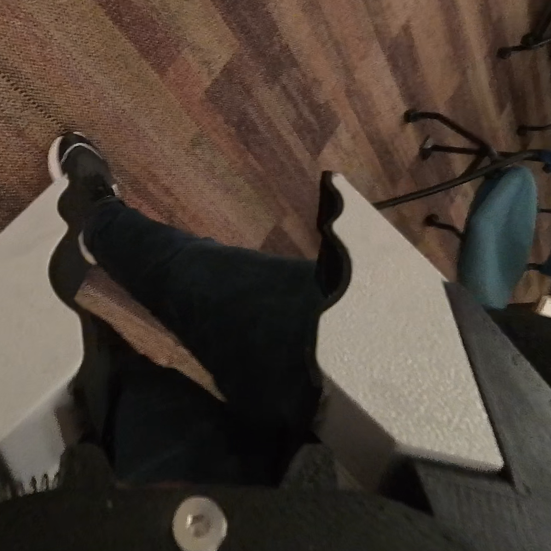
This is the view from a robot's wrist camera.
Out of the spot at (3,180) and the spot at (444,151), closest to the camera is the spot at (3,180).
Out of the spot at (237,243) and the spot at (192,93), closest to the camera is the spot at (192,93).
Out of the spot at (527,471) and the spot at (208,156), closest to the camera is the spot at (527,471).
